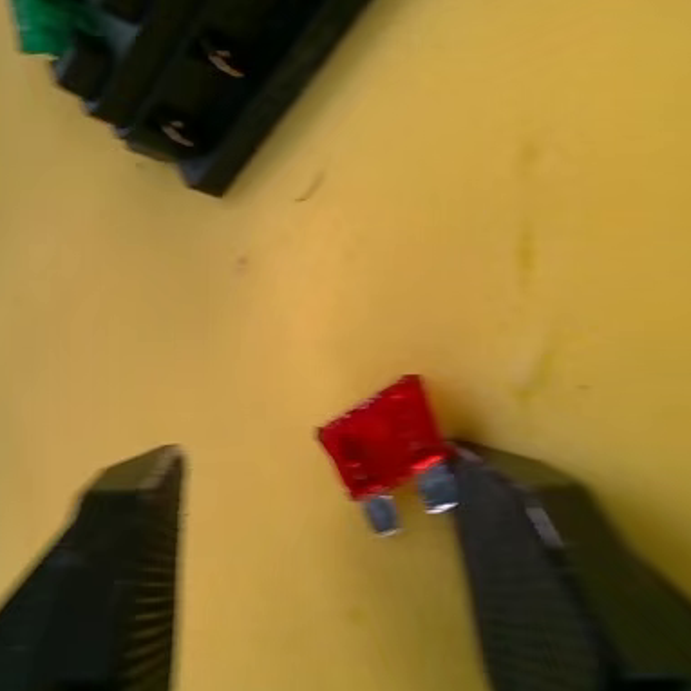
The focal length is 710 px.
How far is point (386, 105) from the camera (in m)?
0.109
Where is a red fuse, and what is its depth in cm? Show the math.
Pixel: (386, 444)
Opposite edges: (344, 484), (441, 435)
Apparent size = sqrt((441 - 344)^2 + (484 - 435)^2) = 109 px
True size ≈ 1.5 cm
Distance = focal length * true size / apparent size = 710 * 1.5 / 109 = 9.8 cm
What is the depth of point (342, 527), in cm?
11.2
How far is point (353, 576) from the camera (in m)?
0.110
